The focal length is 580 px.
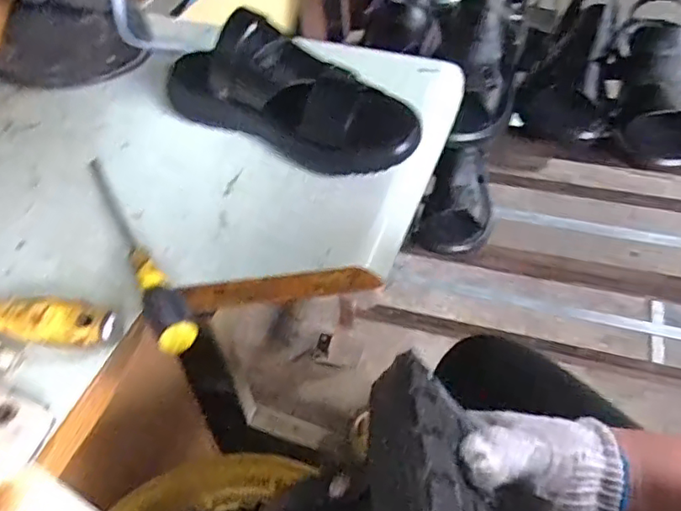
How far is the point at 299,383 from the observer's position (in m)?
1.344

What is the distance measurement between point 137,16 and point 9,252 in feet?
1.148

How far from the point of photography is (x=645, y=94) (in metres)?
0.670

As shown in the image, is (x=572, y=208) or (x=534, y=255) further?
(x=572, y=208)

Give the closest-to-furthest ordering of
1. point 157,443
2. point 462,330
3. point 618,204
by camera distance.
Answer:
point 157,443 → point 618,204 → point 462,330

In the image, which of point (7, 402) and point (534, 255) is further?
point (534, 255)

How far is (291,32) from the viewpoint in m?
0.749

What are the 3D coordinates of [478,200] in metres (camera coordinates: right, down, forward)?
(0.223, -0.089, 0.939)

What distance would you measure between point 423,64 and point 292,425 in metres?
0.765

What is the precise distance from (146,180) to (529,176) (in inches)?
28.05

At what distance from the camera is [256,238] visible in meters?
0.516

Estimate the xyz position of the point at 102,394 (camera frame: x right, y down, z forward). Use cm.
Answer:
(-17.5, 10.2, 42.6)

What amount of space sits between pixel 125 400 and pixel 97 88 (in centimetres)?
48.0

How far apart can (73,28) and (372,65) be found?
363mm

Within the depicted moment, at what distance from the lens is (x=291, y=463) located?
0.850m

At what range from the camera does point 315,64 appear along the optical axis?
1.772ft

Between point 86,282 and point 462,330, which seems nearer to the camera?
point 86,282

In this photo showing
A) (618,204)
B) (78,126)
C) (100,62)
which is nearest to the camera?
(78,126)

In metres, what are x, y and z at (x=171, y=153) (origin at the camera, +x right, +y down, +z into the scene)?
(-0.170, -0.103, 0.586)

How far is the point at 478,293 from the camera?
1.194 m

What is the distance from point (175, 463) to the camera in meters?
0.906

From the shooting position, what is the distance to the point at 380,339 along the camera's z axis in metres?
1.240

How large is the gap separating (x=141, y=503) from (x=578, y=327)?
96.4 centimetres
